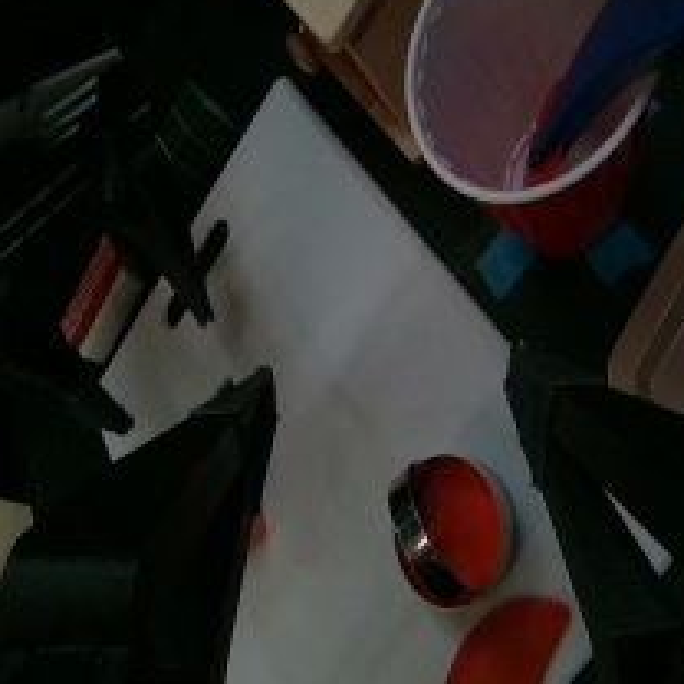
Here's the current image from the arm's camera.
Looking through the camera, pixel (402, 254) is about 36.6 centimetres away.
Comparing how far pixel (600, 297) and pixel (248, 41) are from the camera, the farther is pixel (248, 41).
Of pixel (287, 143) and pixel (534, 570), the one nearer the lens is pixel (534, 570).
The distance from the camera to pixel (264, 44) exceeds that to the red cup at pixel (540, 50) by 23.2 centimetres.
Seen from the camera, pixel (304, 143) lies at a depth of 44.4 centimetres.
The red cup at pixel (540, 50) and pixel (402, 254) sit about 13.5 centimetres from each other.
The distance of pixel (534, 570) from pixel (304, 143) is about 30.9 centimetres.
